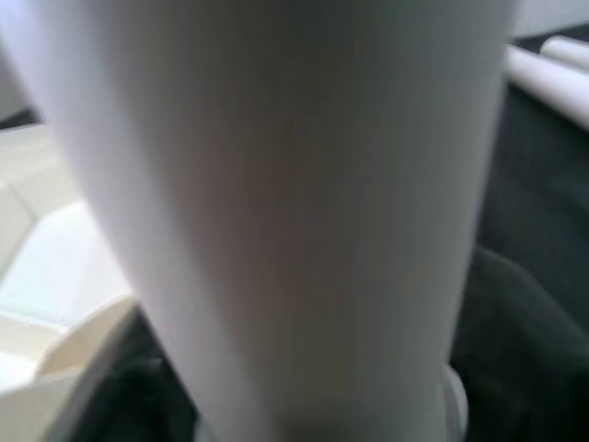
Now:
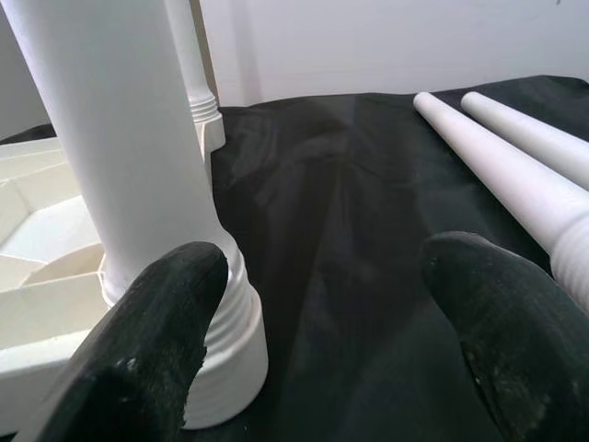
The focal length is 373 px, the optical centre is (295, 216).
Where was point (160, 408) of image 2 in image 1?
on the gripper
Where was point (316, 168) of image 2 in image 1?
hidden
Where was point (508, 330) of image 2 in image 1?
on the gripper
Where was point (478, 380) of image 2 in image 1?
on the gripper
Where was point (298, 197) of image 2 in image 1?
hidden
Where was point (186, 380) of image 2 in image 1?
on the gripper
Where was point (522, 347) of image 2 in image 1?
on the gripper
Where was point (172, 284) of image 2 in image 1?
on the gripper
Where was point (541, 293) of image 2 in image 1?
on the gripper
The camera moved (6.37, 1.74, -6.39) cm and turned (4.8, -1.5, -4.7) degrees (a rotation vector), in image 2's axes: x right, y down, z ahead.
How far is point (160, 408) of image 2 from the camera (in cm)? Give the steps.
In image 1: it moves with the camera, so can't triangulate
Depth ≈ 6.2 cm
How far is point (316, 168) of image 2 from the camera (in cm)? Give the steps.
In image 1: hidden, so can't triangulate
Depth ≈ 41.0 cm
